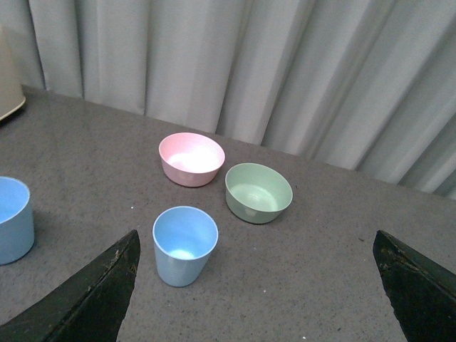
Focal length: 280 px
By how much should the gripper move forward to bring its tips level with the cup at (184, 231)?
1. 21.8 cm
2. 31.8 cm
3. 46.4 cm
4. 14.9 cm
1
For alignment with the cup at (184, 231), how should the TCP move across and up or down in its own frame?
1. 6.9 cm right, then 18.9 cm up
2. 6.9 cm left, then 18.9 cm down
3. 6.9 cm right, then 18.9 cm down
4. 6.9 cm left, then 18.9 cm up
2
